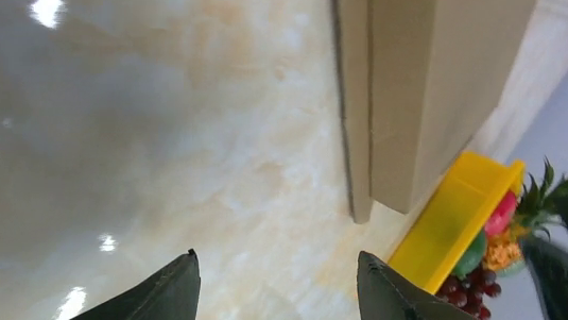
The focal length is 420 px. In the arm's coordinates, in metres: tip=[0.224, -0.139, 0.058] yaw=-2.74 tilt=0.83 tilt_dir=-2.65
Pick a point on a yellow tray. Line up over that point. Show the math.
Yellow tray: pixel (477, 182)
Going straight down, the gripper lands at: (191, 200)
Offset right in the image ≈ 0.328 m
Offset up in the image ≈ -0.186 m, after correcting for the viewing angle (in raw pixels, the point is above the landing spot)
Image right, in the arm's axes = (cos(yaw), sin(yaw)) = (cos(-2.74), sin(-2.74)) = (-0.920, -0.391)
Image up, in the arm's axes = (-sin(yaw), cos(yaw)) = (0.391, -0.920)
Move = offset right · image right + offset up · image up = 0.328 · (-0.920, -0.391) + (-0.186) · (0.391, -0.920) = (-0.374, 0.043) m
Goal = tip + move = (0.224, -0.139) + (-0.374, 0.043) = (-0.150, -0.096) m
Length of the move = √((-0.374)² + 0.043²) = 0.376 m
Already lined up (within 0.02 m)? 0.376 ≥ 0.02, so no
